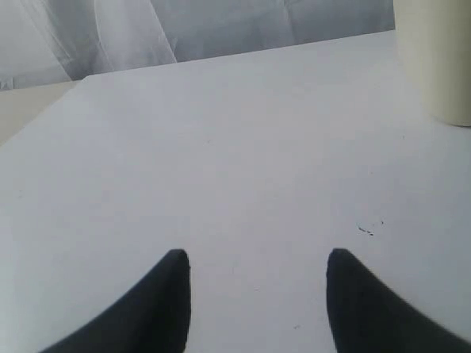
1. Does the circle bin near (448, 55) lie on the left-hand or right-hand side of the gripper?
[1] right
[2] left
[1]
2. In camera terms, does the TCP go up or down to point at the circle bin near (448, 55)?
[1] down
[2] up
[2]
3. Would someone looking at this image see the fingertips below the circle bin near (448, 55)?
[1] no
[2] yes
[2]
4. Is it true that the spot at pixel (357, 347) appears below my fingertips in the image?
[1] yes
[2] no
[1]
